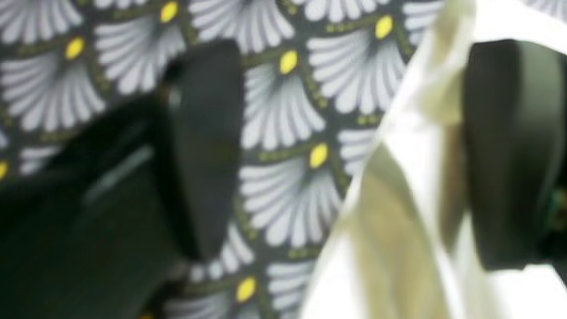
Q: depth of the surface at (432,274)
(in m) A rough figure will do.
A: Close to 0.13 meters.
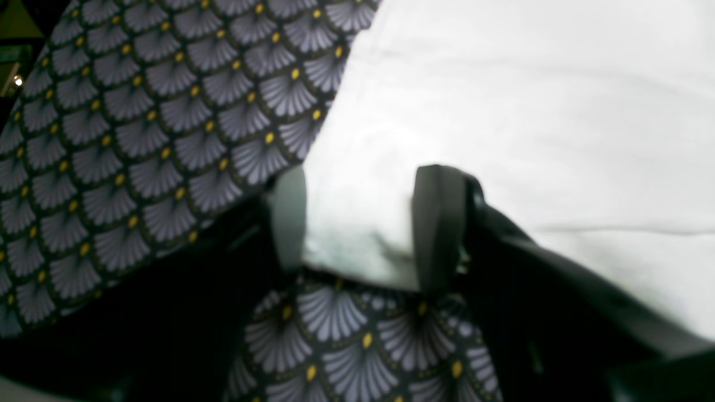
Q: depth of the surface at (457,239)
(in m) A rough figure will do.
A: Close to 0.08 meters.
